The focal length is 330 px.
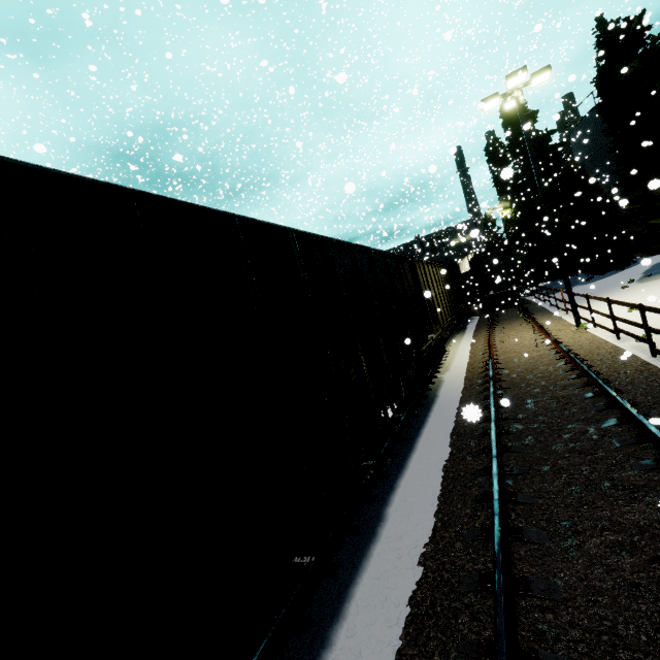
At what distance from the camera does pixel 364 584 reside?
3705 mm

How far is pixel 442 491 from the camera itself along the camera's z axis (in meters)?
5.14

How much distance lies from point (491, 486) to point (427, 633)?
232 centimetres

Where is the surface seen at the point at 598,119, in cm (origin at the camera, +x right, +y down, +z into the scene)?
(2080, -1633, 2555)

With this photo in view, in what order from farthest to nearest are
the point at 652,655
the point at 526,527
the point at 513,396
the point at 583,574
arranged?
the point at 513,396, the point at 526,527, the point at 583,574, the point at 652,655

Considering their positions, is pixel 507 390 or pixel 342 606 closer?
pixel 342 606

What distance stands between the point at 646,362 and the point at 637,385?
6.42 feet

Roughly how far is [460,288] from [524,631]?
25.6 metres

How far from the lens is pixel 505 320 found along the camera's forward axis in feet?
68.2

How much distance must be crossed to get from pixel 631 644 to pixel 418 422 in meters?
5.51

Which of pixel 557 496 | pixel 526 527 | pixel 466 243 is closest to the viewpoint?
pixel 526 527

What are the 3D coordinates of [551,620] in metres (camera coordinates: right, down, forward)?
(1.87, 2.45, 2.79)

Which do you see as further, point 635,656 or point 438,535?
point 438,535

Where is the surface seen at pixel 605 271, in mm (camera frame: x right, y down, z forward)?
(19488, -4116, 23312)

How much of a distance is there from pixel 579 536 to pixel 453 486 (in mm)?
1803

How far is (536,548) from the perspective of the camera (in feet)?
11.6

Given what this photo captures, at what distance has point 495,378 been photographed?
948 centimetres

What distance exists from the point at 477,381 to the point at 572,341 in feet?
13.3

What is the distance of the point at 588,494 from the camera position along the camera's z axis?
4.10 metres

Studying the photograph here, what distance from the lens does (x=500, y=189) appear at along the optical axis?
3381cm

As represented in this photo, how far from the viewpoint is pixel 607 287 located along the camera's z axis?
64.2 ft

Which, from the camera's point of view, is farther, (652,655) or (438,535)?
(438,535)

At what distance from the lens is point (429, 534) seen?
14.1 ft
